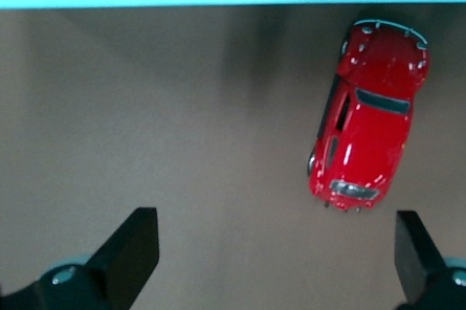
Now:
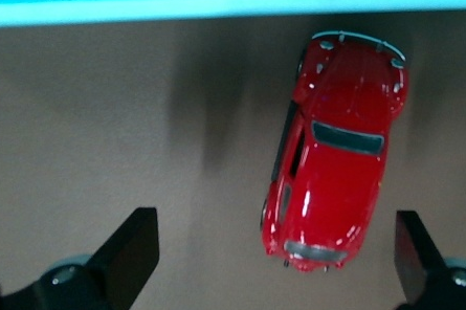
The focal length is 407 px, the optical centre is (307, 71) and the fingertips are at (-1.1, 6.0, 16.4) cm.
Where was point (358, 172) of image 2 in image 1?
[390, 127]
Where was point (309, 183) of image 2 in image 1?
[352, 135]
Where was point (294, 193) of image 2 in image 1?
[340, 143]
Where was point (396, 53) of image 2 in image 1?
[420, 39]
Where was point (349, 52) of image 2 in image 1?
[384, 36]
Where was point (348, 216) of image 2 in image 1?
[380, 163]
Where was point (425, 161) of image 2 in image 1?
[440, 127]
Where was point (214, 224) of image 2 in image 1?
[265, 170]
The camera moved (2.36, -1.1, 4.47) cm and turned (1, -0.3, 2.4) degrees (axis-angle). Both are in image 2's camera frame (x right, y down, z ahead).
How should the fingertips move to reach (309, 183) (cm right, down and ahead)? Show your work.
Match in image 1: (352, 135)
Lens distortion: small
Without the rotation = (352, 135) rotated by (-1, 0.3, -2.4) degrees = (357, 140)
Shift in x = 357 − 309 = 48 px
Pixels from centre = 357 − 307 = 50 px
Depth = (focal length × move right − pixels from centre × move ahead) / shift = (407 × 2.36 − 50 × 4.47) / 48 = (960.52 − 223.5) / 48 = 737.02 / 48 = 15.4 cm
Right of the camera = (x − centre x) × depth / focal length = (309 − 307) × 15.4 / 407 = 0.1 cm
Down from the camera = (y − centre y) × depth / focal length = (183 − 71) × 15.4 / 407 = 4.2 cm
Offset = (right, down, depth) − fingertips = (0.1, 4.2, 15.4) − (-1.1, 6.0, 16.4) = (1.2, -1.8, -1.0) cm
Between the fingers? no
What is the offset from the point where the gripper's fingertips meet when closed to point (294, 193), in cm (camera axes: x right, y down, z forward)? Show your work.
Match in image 1: (340, 143)
Lens distortion: small
Without the rotation = (340, 143) rotated by (-1, 0.3, -2.4) degrees = (345, 149)
Shift in x = 345 − 294 = 51 px
Pixels from centre = 345 − 307 = 38 px
Depth = (focal length × move right − pixels from centre × move ahead) / shift = (407 × 2.36 − 38 × 4.47) / 51 = (960.52 − 169.86) / 51 = 790.66 / 51 = 15.5 cm
Right of the camera = (x − centre x) × depth / focal length = (294 − 307) × 15.5 / 407 = -0.5 cm
Down from the camera = (y − centre y) × depth / focal length = (193 − 71) × 15.5 / 407 = 4.6 cm
Offset = (right, down, depth) − fingertips = (-0.5, 4.6, 15.5) − (-1.1, 6.0, 16.4) = (0.6, -1.4, -0.9) cm
Between the fingers? maybe
